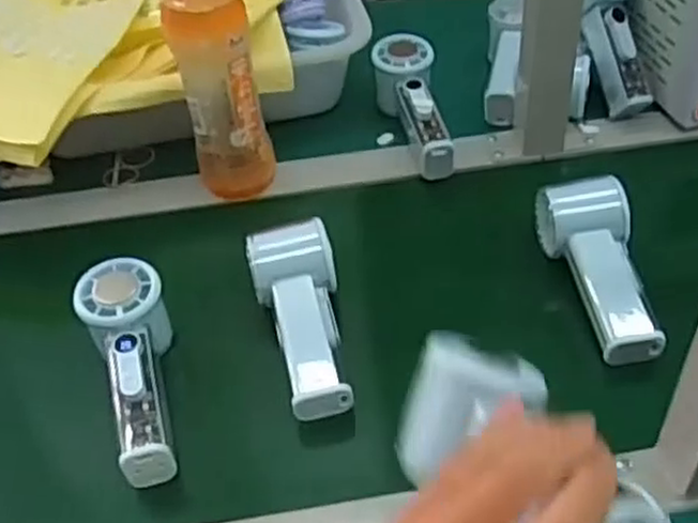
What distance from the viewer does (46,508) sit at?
111.9 cm

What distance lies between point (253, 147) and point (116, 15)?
21.4 centimetres

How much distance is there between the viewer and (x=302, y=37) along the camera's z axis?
74.4 centimetres

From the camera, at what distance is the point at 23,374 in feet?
3.542

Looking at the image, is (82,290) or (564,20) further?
(564,20)

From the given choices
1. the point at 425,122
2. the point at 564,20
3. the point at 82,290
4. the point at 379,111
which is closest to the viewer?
the point at 82,290

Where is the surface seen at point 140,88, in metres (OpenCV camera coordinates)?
(-0.173, -0.145, 0.668)

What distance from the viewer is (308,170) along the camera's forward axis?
0.729 metres

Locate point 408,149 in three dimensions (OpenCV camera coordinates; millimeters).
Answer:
(54, -102, 718)

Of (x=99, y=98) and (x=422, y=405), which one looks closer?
(x=422, y=405)

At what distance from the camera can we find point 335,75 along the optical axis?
0.748 metres

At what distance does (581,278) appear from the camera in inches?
22.33

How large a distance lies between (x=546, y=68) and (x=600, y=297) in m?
0.203

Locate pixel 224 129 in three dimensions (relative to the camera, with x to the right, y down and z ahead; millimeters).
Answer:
(-99, -105, 635)

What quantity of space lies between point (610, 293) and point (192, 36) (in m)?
0.354

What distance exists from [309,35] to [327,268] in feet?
0.914

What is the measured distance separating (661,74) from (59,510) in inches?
37.84

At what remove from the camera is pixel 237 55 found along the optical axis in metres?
0.601

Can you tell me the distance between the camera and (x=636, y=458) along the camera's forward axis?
48.4 cm

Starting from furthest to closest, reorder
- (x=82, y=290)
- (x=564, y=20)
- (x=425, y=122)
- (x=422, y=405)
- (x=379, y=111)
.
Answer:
(x=379, y=111) → (x=425, y=122) → (x=564, y=20) → (x=82, y=290) → (x=422, y=405)

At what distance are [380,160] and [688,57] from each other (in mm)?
280

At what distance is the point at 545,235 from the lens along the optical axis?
607 mm
